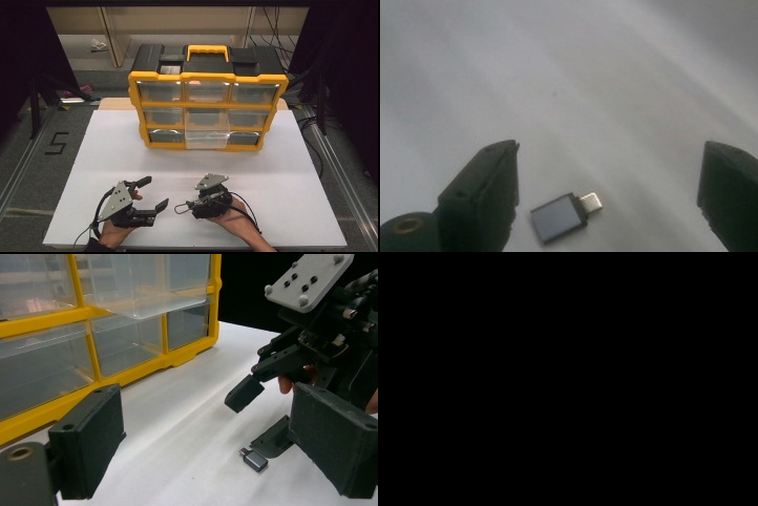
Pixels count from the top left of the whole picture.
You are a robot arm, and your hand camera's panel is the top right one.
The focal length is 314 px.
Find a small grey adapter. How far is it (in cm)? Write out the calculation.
Pixel: (564, 216)
Edge pixels: (536, 228), (598, 200)
Size in the image = √((598 − 536)² + (228 − 200)²) = 68 px
Actual size ≈ 2.7 cm
Depth = focal length × actual size / size in the image = 314 × 2.7 / 68 = 12.5 cm
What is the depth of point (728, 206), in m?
0.077
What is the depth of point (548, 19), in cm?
17.2
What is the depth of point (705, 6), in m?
0.176
